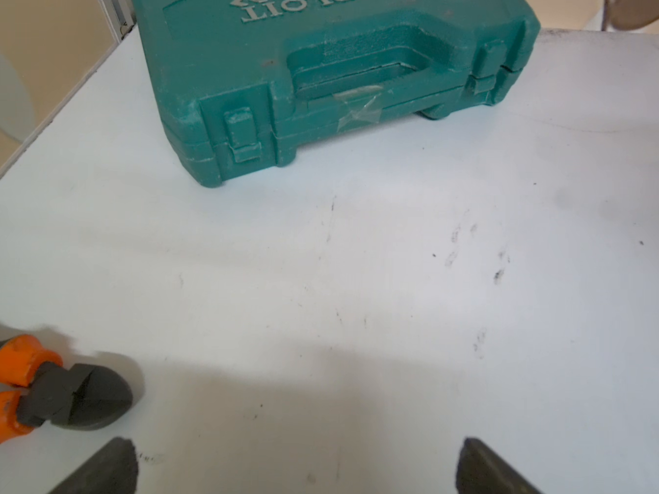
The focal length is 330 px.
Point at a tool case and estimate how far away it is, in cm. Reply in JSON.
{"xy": [283, 62], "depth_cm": 18.3}
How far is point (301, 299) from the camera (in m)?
0.167
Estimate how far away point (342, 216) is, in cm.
19.4
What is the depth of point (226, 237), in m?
0.189
